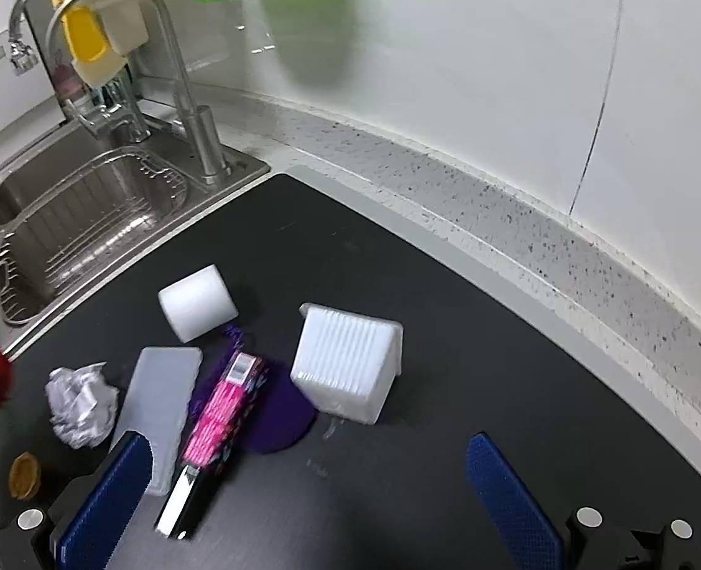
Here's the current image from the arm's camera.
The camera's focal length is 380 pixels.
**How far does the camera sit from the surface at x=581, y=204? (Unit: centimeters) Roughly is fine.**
The surface at x=581, y=204 is at a depth of 24cm.

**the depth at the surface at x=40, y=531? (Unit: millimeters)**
The camera is separated from the surface at x=40, y=531 by 45mm.

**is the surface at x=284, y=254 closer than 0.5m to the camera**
yes

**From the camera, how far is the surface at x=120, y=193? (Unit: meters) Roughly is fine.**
From the viewpoint of this photo, the surface at x=120, y=193 is 0.58m away.

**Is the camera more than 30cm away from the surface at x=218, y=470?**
no

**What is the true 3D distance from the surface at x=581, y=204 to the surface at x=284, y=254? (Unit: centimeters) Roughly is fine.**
The distance from the surface at x=581, y=204 to the surface at x=284, y=254 is 25cm.

